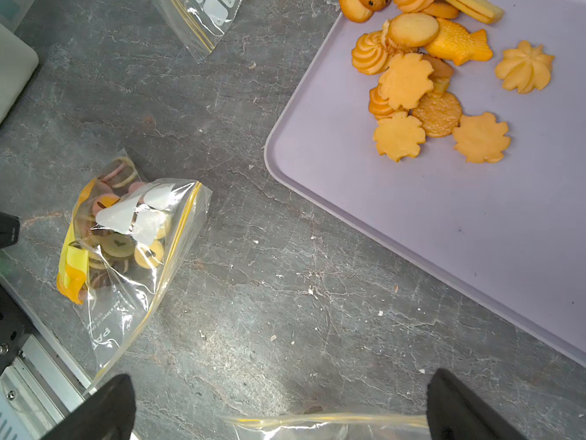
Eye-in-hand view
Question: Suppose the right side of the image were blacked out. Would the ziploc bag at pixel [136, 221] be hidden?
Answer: no

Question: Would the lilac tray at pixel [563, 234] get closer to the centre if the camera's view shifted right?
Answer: yes

